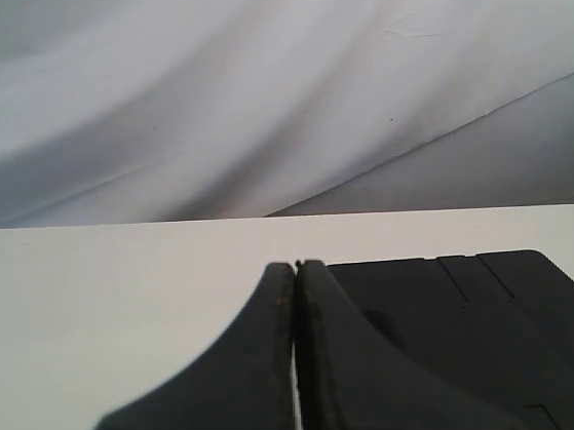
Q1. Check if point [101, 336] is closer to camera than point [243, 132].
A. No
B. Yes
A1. B. Yes

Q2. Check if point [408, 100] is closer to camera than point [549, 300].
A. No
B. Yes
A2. A. No

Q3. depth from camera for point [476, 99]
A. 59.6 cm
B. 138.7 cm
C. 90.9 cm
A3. C. 90.9 cm

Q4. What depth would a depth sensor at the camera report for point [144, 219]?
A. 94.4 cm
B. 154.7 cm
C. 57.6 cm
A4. A. 94.4 cm

